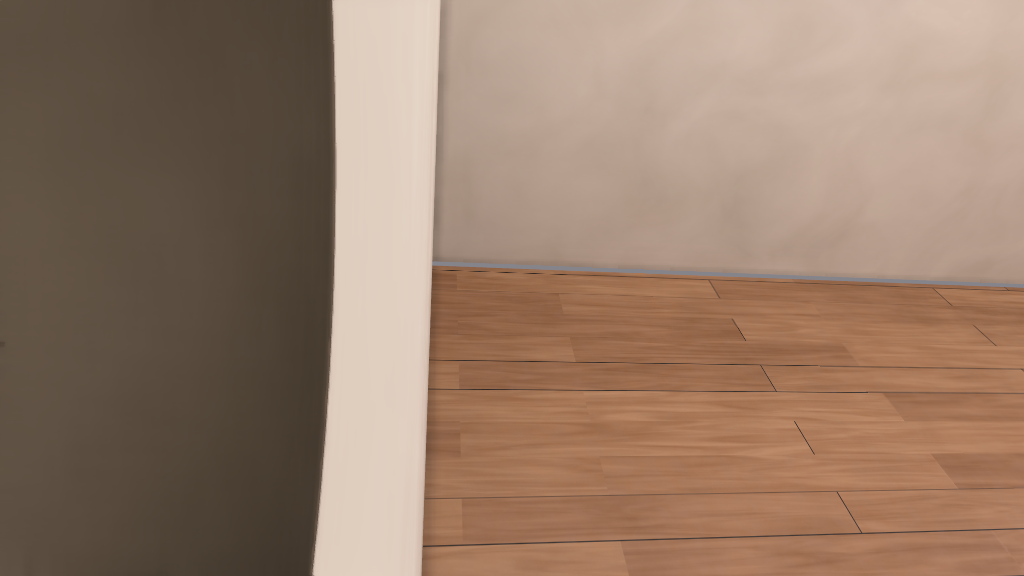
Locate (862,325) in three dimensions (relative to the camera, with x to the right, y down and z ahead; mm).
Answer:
(1445, 155, 2355)

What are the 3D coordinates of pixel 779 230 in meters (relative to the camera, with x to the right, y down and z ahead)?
(1.144, -0.246, 2.445)

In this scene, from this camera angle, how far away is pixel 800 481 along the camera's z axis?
5.561 ft

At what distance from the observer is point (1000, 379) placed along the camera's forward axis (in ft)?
7.14

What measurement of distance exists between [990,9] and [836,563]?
6.249 feet

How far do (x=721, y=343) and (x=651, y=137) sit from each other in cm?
81.9

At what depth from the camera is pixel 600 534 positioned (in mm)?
1490

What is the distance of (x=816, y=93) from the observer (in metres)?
2.08

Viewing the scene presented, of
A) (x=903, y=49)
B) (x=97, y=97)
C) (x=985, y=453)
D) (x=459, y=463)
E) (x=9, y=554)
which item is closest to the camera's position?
(x=9, y=554)

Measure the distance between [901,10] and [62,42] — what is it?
7.971 ft

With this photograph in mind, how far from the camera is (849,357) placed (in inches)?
85.86

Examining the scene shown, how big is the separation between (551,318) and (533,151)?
2.062ft

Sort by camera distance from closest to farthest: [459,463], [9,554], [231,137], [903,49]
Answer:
[9,554], [231,137], [459,463], [903,49]

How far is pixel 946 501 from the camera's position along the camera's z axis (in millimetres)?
1696

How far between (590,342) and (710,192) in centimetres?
80.5

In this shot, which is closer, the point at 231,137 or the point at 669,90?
the point at 231,137

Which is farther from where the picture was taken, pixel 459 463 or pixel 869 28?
pixel 869 28

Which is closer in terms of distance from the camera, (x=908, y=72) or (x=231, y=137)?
(x=231, y=137)

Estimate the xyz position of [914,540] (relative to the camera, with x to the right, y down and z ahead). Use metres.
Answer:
(1.112, 0.698, 1.579)

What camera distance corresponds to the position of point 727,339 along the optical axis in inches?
86.07

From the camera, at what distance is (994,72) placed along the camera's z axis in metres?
2.10

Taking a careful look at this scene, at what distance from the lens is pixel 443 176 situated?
215.1 cm

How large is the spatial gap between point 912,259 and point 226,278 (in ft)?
9.94
